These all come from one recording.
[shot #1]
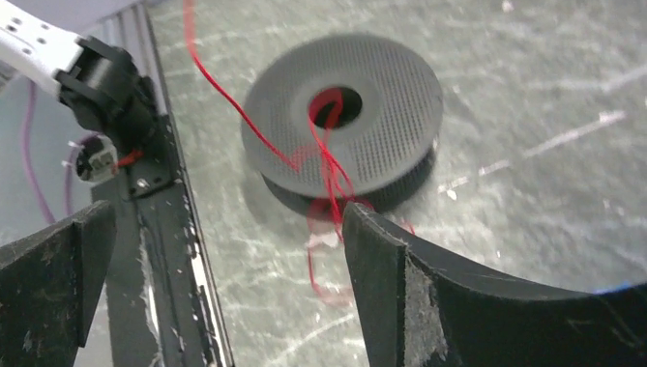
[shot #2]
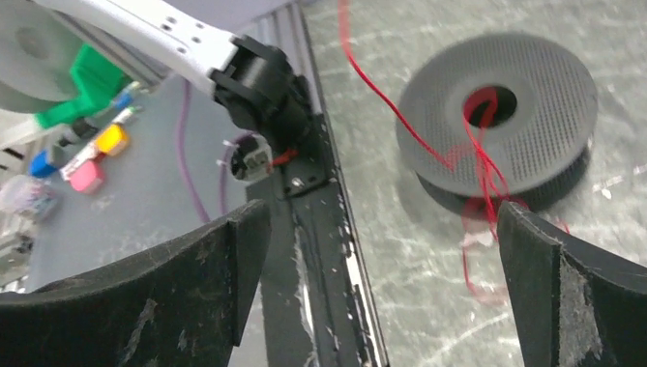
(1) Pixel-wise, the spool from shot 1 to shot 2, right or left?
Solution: right
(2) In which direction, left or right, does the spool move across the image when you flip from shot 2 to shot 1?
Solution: left
